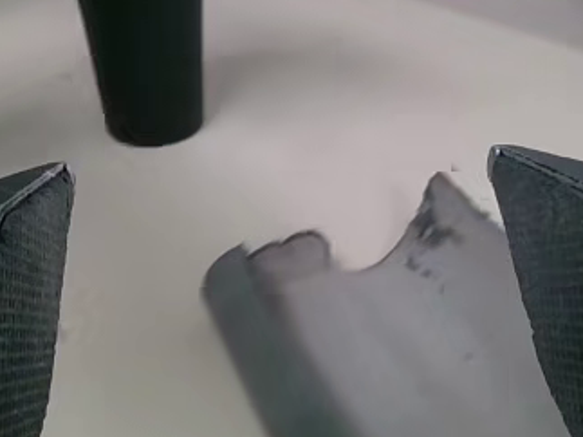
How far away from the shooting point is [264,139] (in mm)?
411

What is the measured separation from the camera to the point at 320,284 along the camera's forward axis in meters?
0.304

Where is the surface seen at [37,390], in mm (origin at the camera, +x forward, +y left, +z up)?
(80, 29, -19)

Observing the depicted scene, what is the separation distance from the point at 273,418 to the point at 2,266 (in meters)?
0.177

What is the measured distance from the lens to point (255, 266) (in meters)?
0.267

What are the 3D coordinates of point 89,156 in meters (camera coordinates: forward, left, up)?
(0.397, 0.115, 0.035)

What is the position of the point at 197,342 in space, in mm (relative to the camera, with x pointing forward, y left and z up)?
(281, 37, -48)

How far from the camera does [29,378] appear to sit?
7.8cm

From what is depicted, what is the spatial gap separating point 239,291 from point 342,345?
0.149ft

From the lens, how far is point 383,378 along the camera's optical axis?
26.6cm

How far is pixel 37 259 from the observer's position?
0.270 ft

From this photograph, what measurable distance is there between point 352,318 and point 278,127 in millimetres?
166

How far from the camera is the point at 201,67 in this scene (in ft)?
1.325

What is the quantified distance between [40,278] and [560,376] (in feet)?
0.202

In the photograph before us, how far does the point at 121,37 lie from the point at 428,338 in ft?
0.687

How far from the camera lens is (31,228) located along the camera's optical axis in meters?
0.080

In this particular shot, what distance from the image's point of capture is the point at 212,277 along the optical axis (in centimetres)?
28.0

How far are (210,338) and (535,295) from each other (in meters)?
0.202
